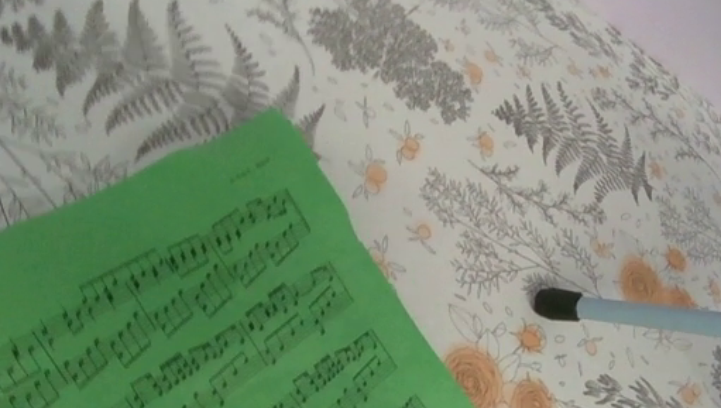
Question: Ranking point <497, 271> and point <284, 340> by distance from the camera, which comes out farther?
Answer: Point <497, 271>.

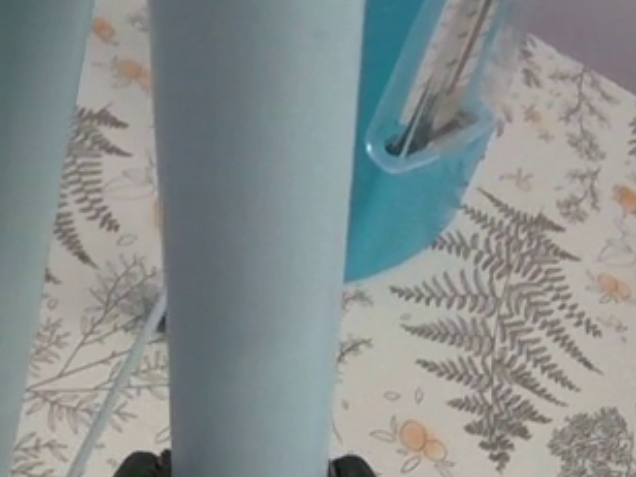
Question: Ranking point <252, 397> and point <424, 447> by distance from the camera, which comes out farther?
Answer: Point <424, 447>.

